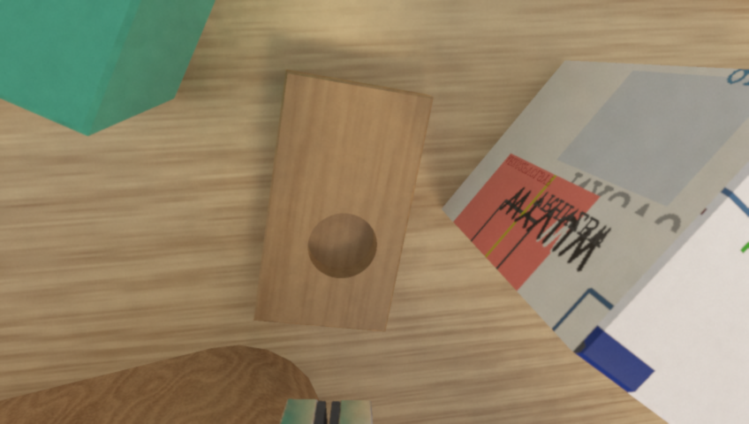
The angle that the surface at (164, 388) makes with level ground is 90°.
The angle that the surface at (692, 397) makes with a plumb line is 90°.
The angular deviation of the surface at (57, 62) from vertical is 90°.
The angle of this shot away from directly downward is 19°.
